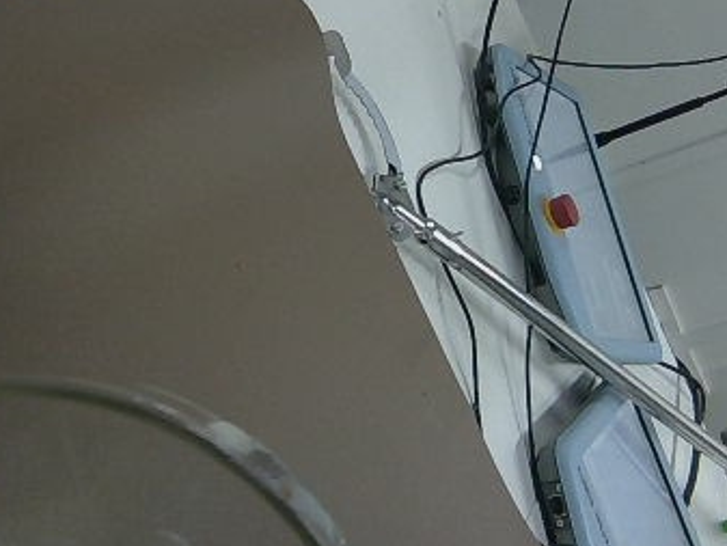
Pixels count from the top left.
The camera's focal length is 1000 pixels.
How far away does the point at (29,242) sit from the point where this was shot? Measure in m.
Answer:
0.284 m
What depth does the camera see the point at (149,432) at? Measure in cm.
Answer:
22.3 cm
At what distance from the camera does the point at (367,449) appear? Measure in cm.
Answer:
39.8 cm
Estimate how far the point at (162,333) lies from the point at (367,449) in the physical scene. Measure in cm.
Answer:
11.3 cm
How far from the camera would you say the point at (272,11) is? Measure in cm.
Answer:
44.4 cm
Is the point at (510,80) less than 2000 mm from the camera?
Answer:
Yes
